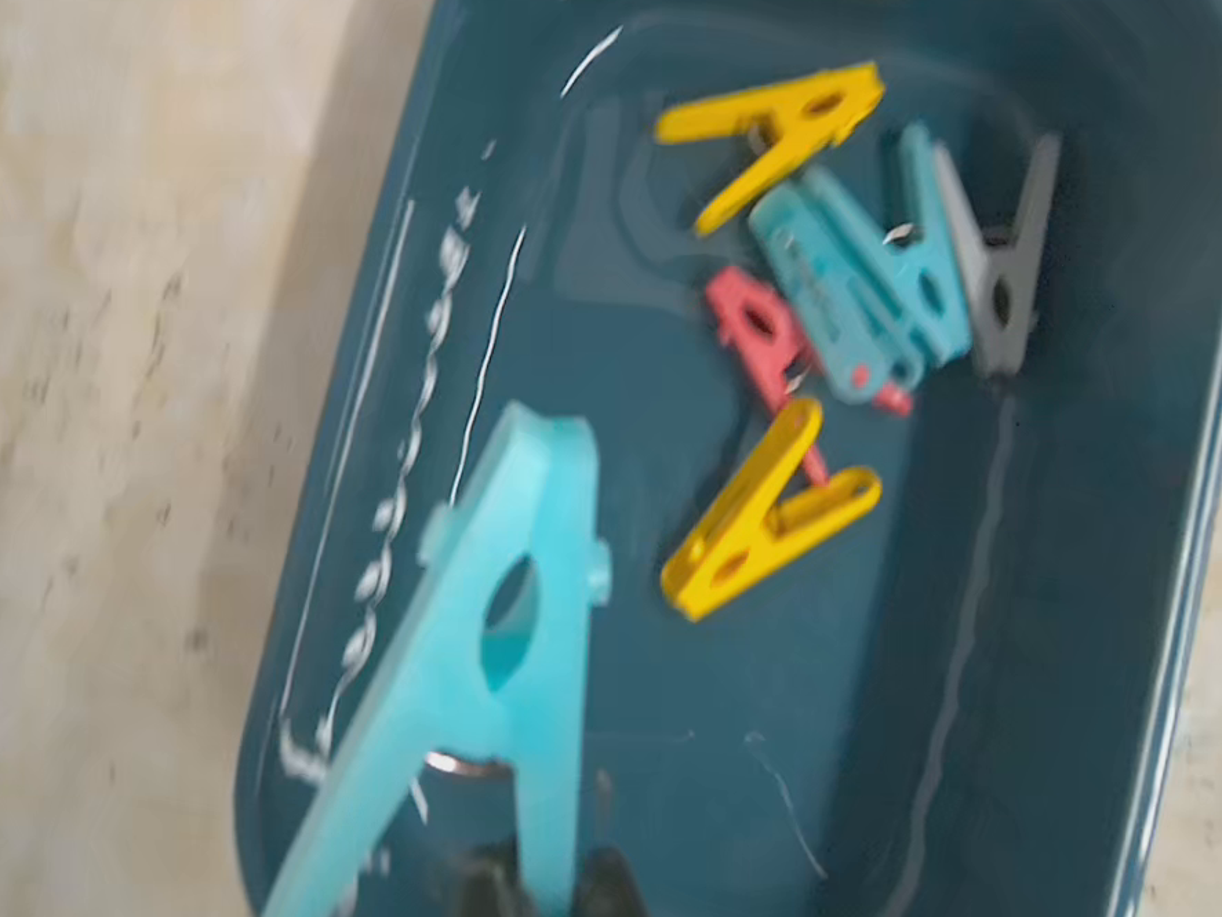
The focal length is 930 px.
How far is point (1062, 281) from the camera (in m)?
0.221
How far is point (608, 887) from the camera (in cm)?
8.6
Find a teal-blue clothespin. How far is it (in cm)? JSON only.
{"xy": [876, 295], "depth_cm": 22.7}
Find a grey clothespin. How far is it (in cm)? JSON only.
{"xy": [1004, 255], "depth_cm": 22.2}
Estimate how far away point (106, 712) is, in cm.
25.0
